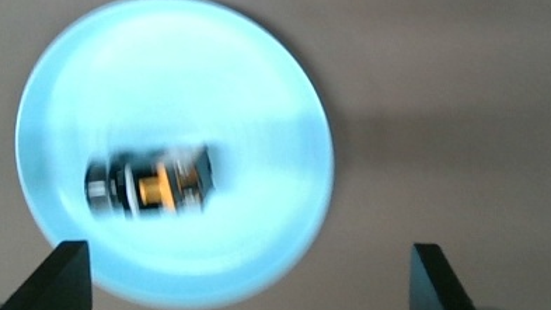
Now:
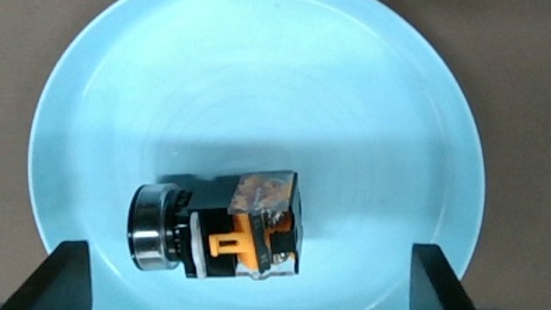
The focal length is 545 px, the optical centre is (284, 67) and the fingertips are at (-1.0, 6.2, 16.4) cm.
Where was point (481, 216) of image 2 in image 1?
[332, 168]
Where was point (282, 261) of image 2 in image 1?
[192, 204]
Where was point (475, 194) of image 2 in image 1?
[325, 152]
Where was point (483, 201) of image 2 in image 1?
[332, 157]
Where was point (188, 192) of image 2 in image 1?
[125, 158]
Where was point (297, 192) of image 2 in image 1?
[207, 157]
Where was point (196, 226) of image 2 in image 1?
[130, 180]
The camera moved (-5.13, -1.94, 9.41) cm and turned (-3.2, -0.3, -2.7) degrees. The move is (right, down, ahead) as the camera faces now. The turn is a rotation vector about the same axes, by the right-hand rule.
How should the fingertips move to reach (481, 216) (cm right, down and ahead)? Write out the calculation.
Match in image 1: (332, 168)
Lens distortion: small
Corrected for the turn = (332, 168) rotated by (3.2, 0.3, 2.7) degrees = (330, 139)
Parallax in x = 330 - 481 = -151 px
Pixels from centre = 330 - 284 = 46 px
Depth = (focal length * move right - pixels from centre * move ahead) / parallax = (545 * (-5.13) - 46 * 9.41) / (-151) = (-2795.85 - 432.86) / (-151) = -3228.71 / (-151) = 21.4 cm
Right of the camera = (x - centre x) * depth / focal length = (481 - 284) * 21.4 / 545 = 7.7 cm
Down from the camera = (y - centre y) * depth / focal length = (216 - 67) * 21.4 / 545 = 5.9 cm
From the fingertips = (right, down, depth) - fingertips = (7.7, 5.9, 21.4) - (-1.0, 6.2, 16.4) = (8.7, -0.3, 5.0) cm
Between the fingers? no
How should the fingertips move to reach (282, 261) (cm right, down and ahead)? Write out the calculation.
Match in image 1: (192, 204)
Lens distortion: small
Corrected for the turn = (192, 204) rotated by (3.2, 0.3, 2.7) degrees = (190, 168)
Parallax in y = 168 - 261 = -93 px
Pixels from centre = 168 - 67 = 101 px
Depth = (focal length * move down - pixels from centre * move ahead) / parallax = (545 * (-1.94) - 101 * 9.41) / (-93) = (-1057.3 - 950.41) / (-93) = -2007.71 / (-93) = 21.6 cm
Right of the camera = (x - centre x) * depth / focal length = (282 - 284) * 21.6 / 545 = -0.1 cm
Down from the camera = (y - centre y) * depth / focal length = (261 - 67) * 21.6 / 545 = 7.7 cm
From the fingertips = (right, down, depth) - fingertips = (-0.1, 7.7, 21.6) - (-1.0, 6.2, 16.4) = (0.9, 1.5, 5.2) cm
Between the fingers? no
